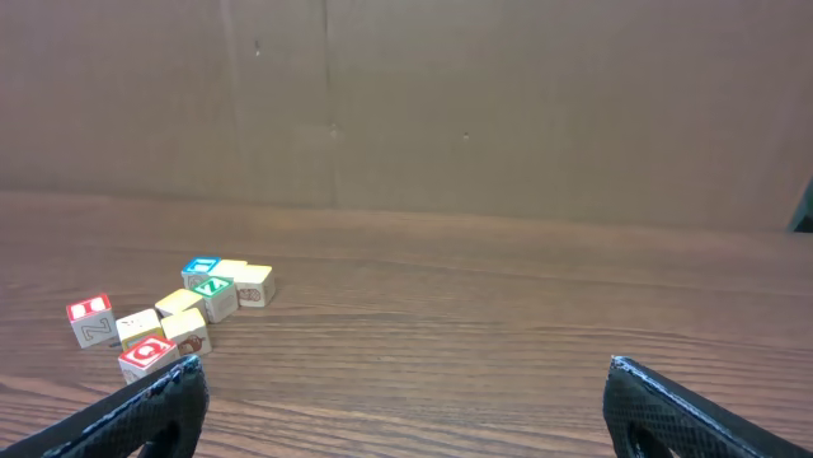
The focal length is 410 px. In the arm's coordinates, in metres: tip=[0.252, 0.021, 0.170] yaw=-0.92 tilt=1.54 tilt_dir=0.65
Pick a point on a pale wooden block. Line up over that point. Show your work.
Pale wooden block: at (92, 318)
Where the gripper would land: below the picture
Gap right in the picture ≈ -0.273 m
Gap up in the picture ≈ 0.211 m
Picture right, in the arm's axes = (cos(yaw), sin(yaw)) = (cos(-0.92), sin(-0.92)) = (0.606, -0.796)
Picture up, in the arm's axes = (-sin(yaw), cos(yaw)) = (0.796, 0.606)
Move = gap right · picture right + gap up · picture up = -0.273 · (0.606, -0.796) + 0.211 · (0.796, 0.606) = (0.003, 0.345) m
Target = tip + move = (0.252, 0.021) + (0.003, 0.345) = (0.255, 0.366) m
Length of the move = √(0.003² + 0.345²) = 0.345 m
Lined up before moving (within 0.02 m)? 0.345 ≥ 0.02, so no
